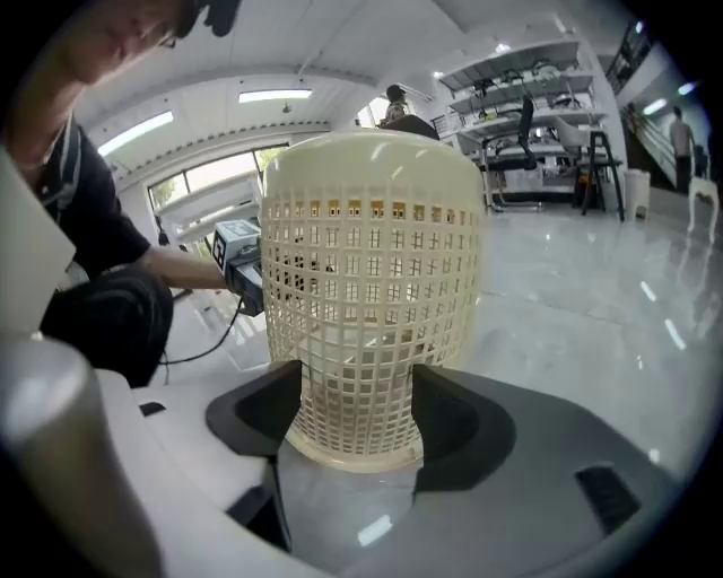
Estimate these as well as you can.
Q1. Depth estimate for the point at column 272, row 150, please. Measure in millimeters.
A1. 3361

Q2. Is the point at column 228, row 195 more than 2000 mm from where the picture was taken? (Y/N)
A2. N.

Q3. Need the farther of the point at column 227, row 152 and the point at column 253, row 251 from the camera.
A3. point at column 227, row 152

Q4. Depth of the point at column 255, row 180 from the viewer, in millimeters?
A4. 1028

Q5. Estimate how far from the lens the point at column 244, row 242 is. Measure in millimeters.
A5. 242

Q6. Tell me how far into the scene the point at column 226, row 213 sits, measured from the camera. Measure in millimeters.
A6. 980

